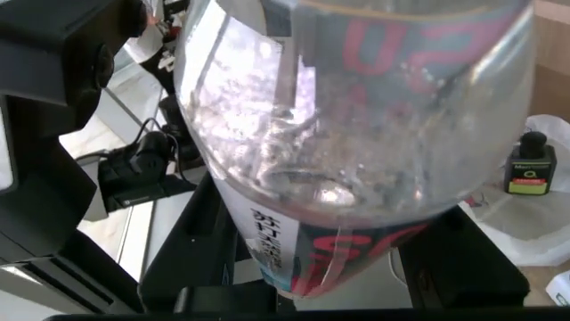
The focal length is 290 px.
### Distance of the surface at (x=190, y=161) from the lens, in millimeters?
601

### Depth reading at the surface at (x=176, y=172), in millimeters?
608

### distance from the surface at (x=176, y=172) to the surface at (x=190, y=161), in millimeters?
39

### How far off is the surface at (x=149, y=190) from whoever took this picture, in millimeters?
608

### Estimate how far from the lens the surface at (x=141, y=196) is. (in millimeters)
607

